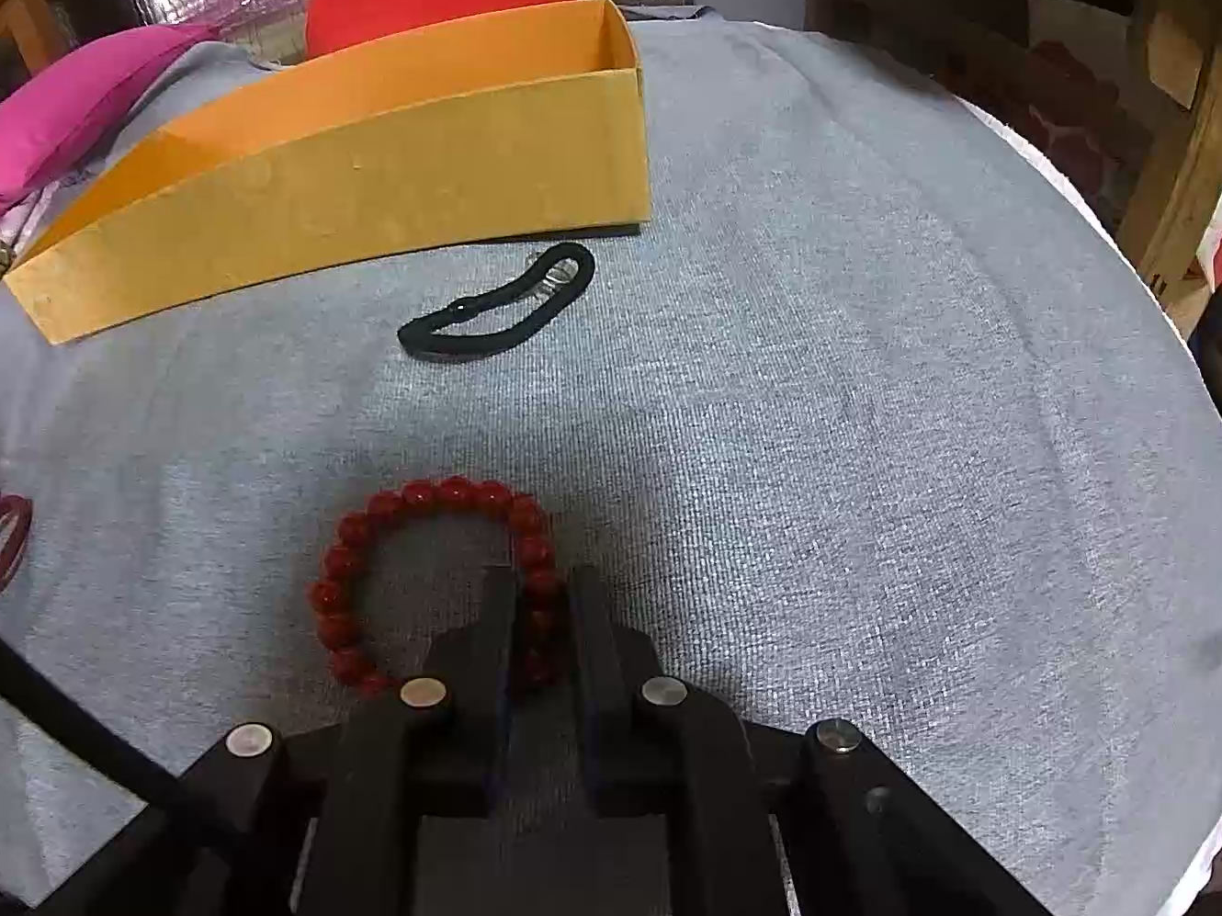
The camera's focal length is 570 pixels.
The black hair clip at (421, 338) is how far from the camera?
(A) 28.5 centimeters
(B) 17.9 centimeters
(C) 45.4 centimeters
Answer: B
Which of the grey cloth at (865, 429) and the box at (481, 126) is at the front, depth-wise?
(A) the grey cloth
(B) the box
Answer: A
